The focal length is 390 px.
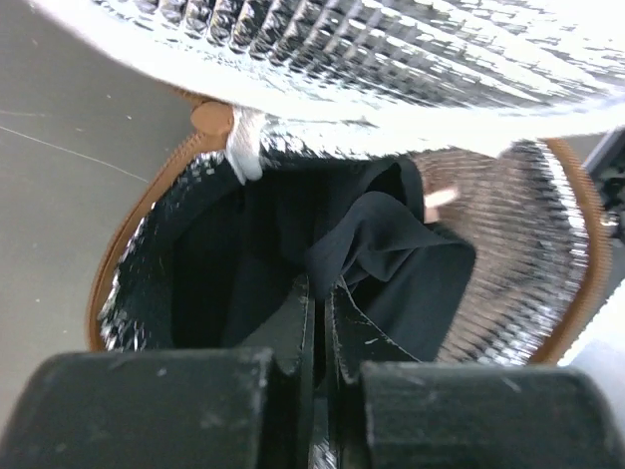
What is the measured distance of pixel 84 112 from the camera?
24.5cm

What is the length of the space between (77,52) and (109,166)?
2.73 inches

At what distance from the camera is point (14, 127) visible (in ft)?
0.787

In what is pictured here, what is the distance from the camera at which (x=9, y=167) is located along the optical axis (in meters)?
0.245

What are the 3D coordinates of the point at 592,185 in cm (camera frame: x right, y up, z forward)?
(24.0, 4.2, 32.5)

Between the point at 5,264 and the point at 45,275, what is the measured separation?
0.078 ft

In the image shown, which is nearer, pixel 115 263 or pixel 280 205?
pixel 115 263

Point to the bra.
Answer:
[394, 261]

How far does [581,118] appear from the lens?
0.102 meters

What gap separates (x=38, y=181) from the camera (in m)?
0.249

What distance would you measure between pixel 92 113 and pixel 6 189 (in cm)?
7.2

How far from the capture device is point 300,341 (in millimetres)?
84

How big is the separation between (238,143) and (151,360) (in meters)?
0.088

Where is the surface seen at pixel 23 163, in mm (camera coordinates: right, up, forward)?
(-182, 45, 245)

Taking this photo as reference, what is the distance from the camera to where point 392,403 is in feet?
0.103

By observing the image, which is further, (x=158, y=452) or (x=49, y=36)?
(x=49, y=36)

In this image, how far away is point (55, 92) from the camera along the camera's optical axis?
0.240 m

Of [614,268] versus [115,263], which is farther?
[614,268]
